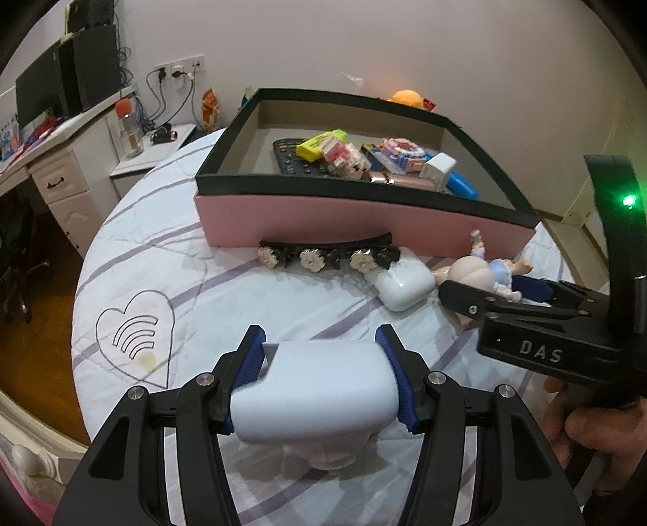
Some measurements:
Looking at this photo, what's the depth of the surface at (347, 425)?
Looks like 0.070m.
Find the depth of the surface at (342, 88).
0.861m, roughly.
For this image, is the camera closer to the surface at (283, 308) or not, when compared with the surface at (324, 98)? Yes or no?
Yes.
